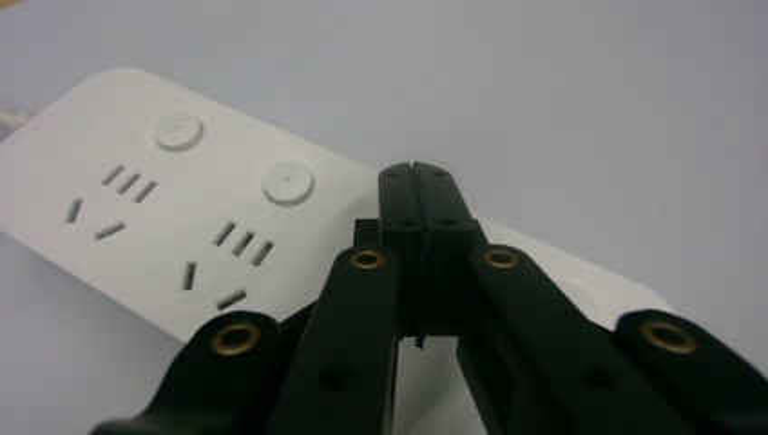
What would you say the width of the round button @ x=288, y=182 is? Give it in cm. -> 1.5 cm
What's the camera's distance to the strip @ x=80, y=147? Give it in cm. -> 12.5 cm
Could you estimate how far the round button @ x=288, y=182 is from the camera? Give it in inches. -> 4.6 in
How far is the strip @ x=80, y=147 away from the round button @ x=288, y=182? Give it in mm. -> 70 mm
